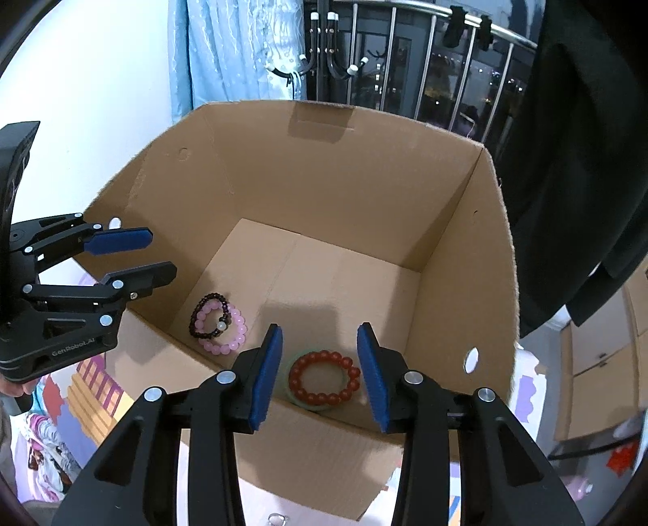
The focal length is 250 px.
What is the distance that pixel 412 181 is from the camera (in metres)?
0.228

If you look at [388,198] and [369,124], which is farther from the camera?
[388,198]

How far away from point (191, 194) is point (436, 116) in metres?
0.819

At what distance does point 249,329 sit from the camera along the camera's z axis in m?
0.301

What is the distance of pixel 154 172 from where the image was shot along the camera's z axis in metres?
0.206

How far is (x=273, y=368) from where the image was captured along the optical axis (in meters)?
0.095

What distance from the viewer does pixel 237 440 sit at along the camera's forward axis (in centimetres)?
15.1

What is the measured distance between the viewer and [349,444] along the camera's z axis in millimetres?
136

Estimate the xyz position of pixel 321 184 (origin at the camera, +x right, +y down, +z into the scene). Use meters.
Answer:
(0.003, -0.102, 0.280)

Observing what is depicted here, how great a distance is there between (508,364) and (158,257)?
0.328 metres

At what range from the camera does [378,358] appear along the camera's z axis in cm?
9.0

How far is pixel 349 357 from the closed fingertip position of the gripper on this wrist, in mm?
168

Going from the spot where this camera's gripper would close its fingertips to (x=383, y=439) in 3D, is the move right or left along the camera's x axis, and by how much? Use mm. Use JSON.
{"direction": "right", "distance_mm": 41}

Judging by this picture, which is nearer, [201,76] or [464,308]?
[464,308]

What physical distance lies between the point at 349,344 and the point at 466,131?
827mm

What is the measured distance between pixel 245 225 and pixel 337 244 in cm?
15.6

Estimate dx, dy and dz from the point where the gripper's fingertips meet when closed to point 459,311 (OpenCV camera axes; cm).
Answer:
(9.9, -0.8, 2.7)

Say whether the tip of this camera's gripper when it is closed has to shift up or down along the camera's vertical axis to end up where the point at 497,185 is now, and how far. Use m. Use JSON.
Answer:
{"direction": "up", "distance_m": 0.097}

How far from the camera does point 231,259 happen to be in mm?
360

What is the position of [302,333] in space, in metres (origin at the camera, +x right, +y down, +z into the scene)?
(-0.020, 0.076, 0.299)

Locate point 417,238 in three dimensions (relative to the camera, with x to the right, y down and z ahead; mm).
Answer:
(120, -41, 286)

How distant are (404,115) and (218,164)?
756 millimetres

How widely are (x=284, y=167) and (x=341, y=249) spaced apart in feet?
0.475

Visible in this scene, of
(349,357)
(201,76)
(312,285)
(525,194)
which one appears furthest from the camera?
(201,76)

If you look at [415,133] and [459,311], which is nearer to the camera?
[459,311]

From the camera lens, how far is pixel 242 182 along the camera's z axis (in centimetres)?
32.7

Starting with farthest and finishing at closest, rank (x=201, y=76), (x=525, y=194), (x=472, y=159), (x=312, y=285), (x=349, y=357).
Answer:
(x=201, y=76), (x=525, y=194), (x=312, y=285), (x=349, y=357), (x=472, y=159)
